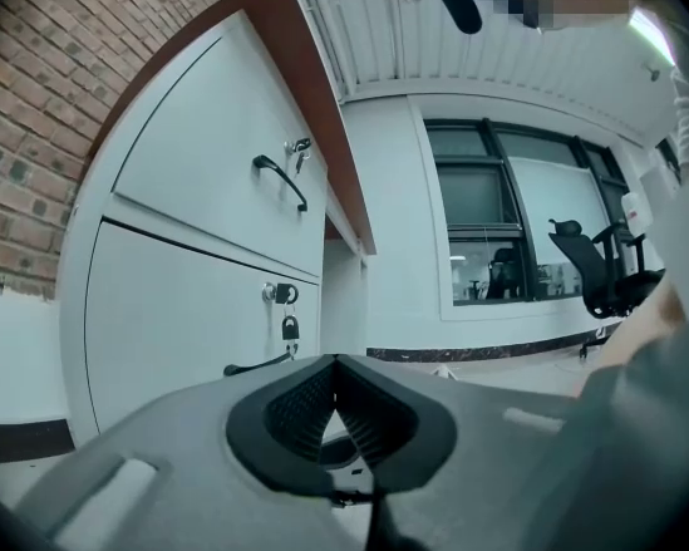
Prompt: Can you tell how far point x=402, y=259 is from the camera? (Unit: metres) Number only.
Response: 1.402

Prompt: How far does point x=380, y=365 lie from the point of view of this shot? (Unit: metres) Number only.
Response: 0.092

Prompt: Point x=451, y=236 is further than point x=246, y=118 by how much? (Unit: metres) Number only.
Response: 1.480

